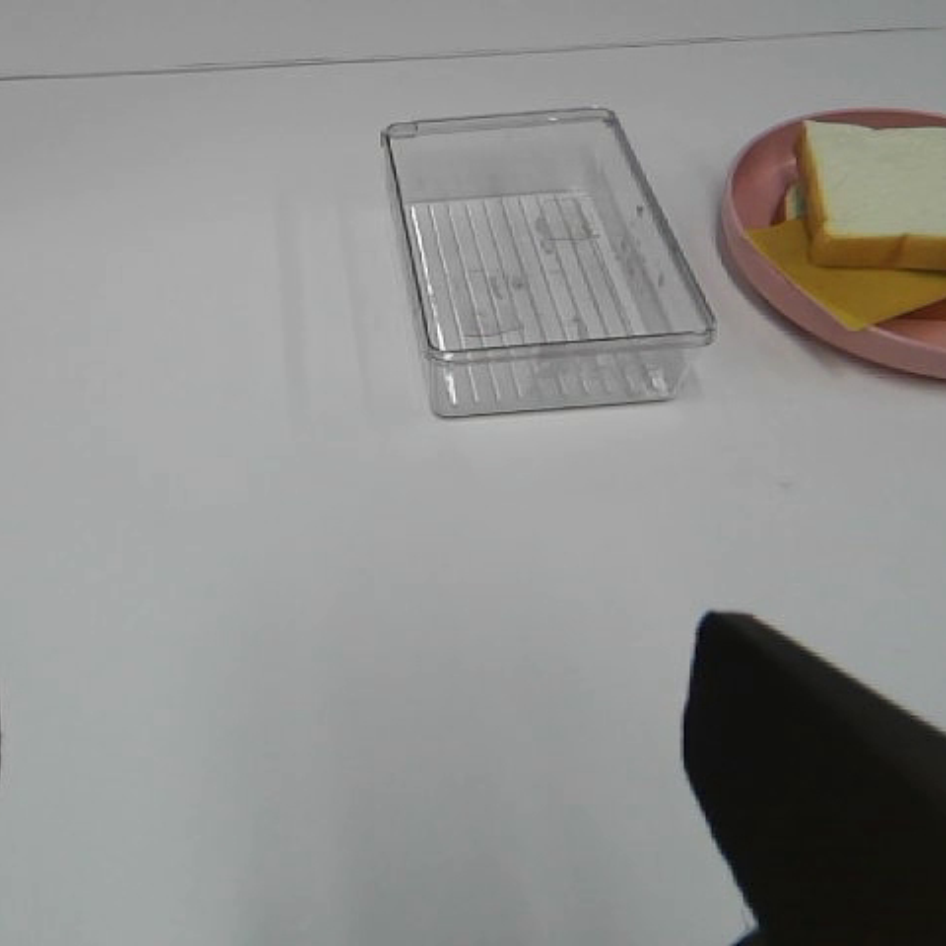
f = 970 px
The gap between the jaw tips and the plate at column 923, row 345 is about 447 millimetres.
